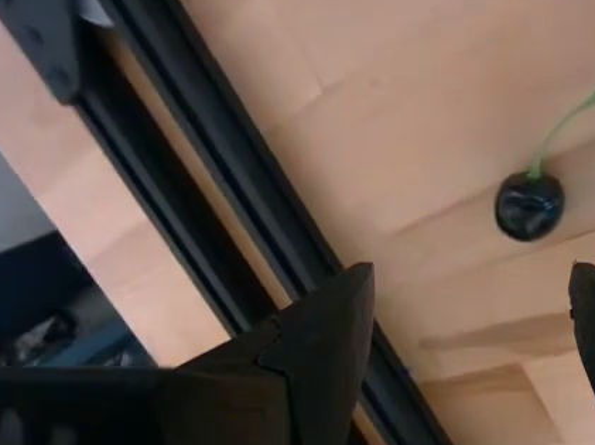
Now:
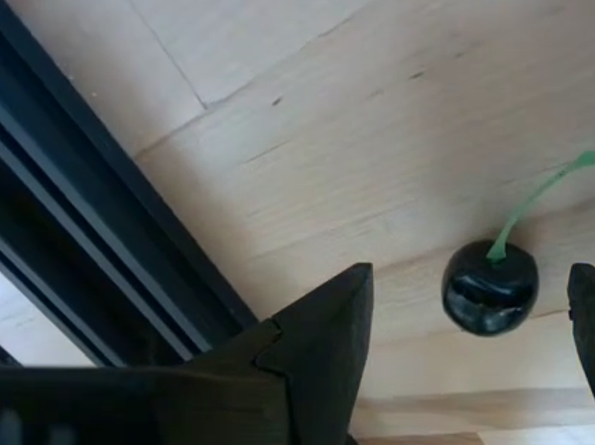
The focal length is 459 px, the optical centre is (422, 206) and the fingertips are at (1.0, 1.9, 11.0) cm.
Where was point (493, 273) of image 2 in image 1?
[532, 187]
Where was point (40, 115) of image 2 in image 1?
[211, 103]
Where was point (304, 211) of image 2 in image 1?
[388, 166]
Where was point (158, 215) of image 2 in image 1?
[281, 182]
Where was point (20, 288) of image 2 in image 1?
[181, 263]
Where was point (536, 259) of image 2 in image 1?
[563, 186]
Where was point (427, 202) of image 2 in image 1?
[478, 151]
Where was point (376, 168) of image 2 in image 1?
[442, 127]
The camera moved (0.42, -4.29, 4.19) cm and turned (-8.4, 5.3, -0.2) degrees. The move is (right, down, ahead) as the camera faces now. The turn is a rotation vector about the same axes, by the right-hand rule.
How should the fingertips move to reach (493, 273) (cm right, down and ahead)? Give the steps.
Same point in image 1: (532, 187)
Lens distortion: small
Without the rotation = (532, 187) rotated by (8.4, -5.3, 0.2) degrees = (490, 120)
Shift in y = 120 - 273 = -153 px
Pixels from centre = 120 - 206 = -86 px
Depth = (focal length * move down - pixels from centre * move ahead) / shift = (459 * (-4.29) - (-86) * 4.19) / (-153) = (-1969.11 - (-360.34)) / (-153) = -1608.77 / (-153) = 10.5 cm
Right of the camera = (x - centre x) * depth / focal length = (493 - 422) * 10.5 / 459 = 1.6 cm
Down from the camera = (y - centre y) * depth / focal length = (273 - 206) * 10.5 / 459 = 1.5 cm
From the fingertips = (right, down, depth) - fingertips = (1.6, 1.5, 10.5) - (1.0, 1.9, 11.0) = (0.6, -0.4, -0.5) cm
Between the fingers? yes
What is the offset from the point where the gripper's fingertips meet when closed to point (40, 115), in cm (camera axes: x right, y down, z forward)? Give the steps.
Same point in image 1: (211, 103)
Lens distortion: small
Without the rotation = (211, 103) rotated by (8.4, -5.3, 0.2) degrees = (146, 21)
Shift in x = 146 - 40 = 106 px
Pixels from centre = 146 - 422 = -276 px
Depth = (focal length * move right - pixels from centre * move ahead) / shift = (459 * 0.42 - (-276) * 4.19) / 106 = (192.78 - (-1156.44)) / 106 = 1349.22 / 106 = 12.7 cm
Right of the camera ≈ -10.7 cm
Down from the camera ≈ -2.6 cm
From the fingertips = (right, down, depth) - fingertips = (-10.7, -2.6, 12.7) - (1.0, 1.9, 11.0) = (-11.7, -4.5, 1.7) cm
Between the fingers? no
